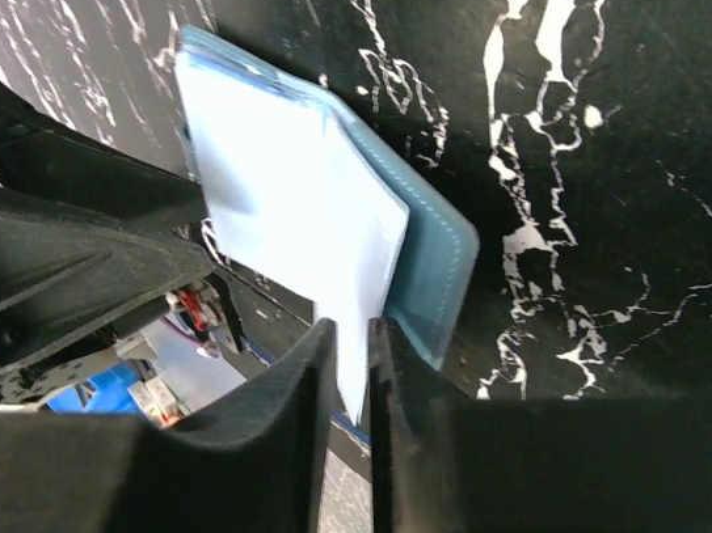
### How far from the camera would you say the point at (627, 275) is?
In this image, the depth of the point at (627, 275) is roughly 12.0 cm.

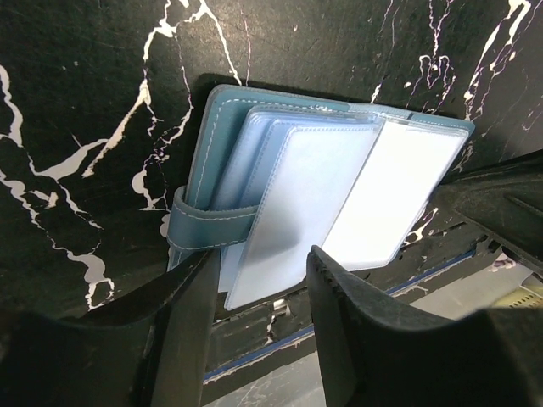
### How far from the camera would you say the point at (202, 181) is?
In this image, the depth of the point at (202, 181) is roughly 11.9 cm.

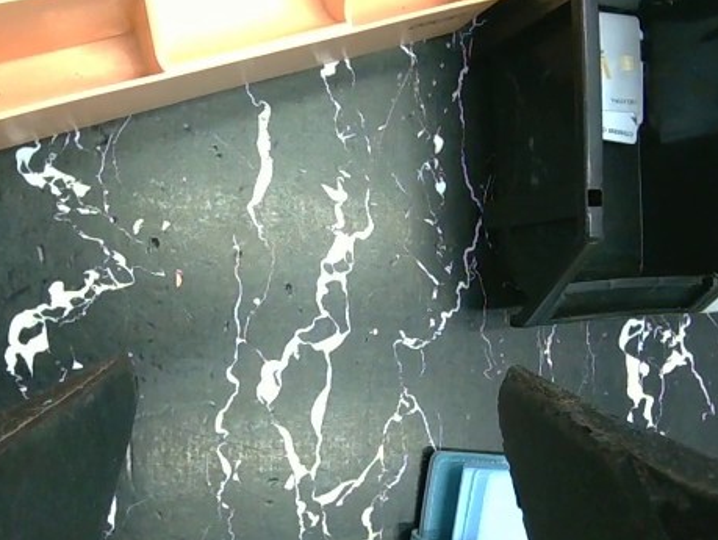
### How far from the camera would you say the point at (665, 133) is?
In this image, the depth of the point at (665, 133) is roughly 35.2 cm.

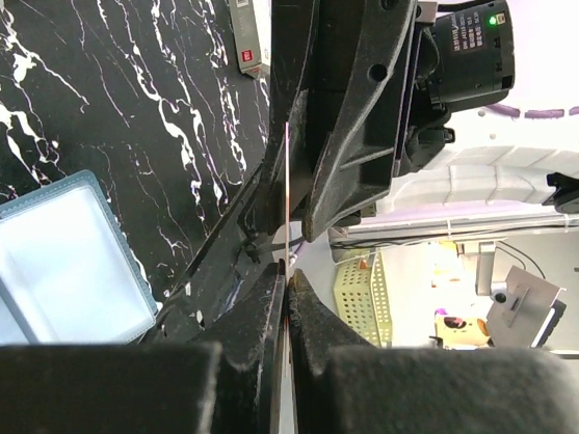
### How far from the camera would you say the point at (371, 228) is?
In this image, the depth of the point at (371, 228) is roughly 85.5 cm.

